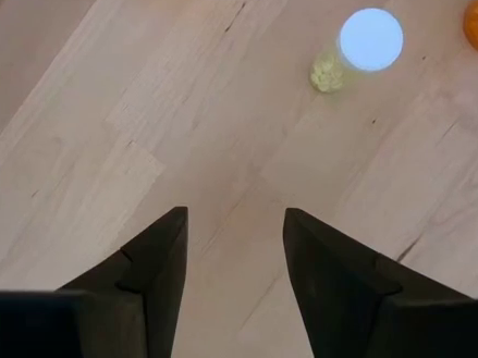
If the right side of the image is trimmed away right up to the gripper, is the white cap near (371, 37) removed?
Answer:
yes
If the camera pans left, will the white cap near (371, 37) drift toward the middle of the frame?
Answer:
no
